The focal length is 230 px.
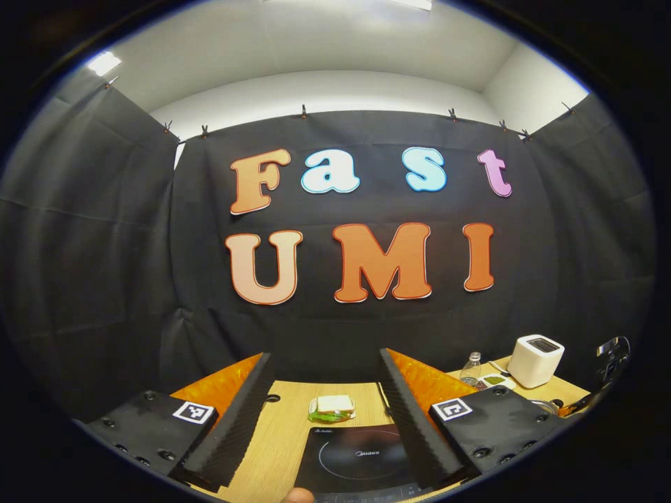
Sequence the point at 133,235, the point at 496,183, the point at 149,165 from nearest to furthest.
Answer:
1. the point at 133,235
2. the point at 149,165
3. the point at 496,183

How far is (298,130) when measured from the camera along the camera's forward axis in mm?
923

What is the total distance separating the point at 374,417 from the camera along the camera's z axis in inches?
19.16

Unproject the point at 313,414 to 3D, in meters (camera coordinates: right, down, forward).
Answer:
(-0.053, 0.548, 0.491)

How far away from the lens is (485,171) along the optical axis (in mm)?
841

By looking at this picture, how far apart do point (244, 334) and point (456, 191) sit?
1.153m

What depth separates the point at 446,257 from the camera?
32.53 inches

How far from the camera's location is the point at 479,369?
17.73 inches

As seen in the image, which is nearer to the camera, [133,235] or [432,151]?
[133,235]

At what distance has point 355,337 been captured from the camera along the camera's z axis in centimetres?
82.0

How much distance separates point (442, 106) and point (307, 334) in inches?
86.76

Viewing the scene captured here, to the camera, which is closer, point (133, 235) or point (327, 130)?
point (133, 235)

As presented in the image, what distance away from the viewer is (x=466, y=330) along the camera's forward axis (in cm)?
80.4

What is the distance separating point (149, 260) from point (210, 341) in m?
0.492

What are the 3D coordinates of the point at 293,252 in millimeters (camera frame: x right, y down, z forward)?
(-159, 5, 847)

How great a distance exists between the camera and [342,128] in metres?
0.909

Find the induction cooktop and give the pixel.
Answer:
[354,457]

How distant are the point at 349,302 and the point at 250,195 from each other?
65.0cm
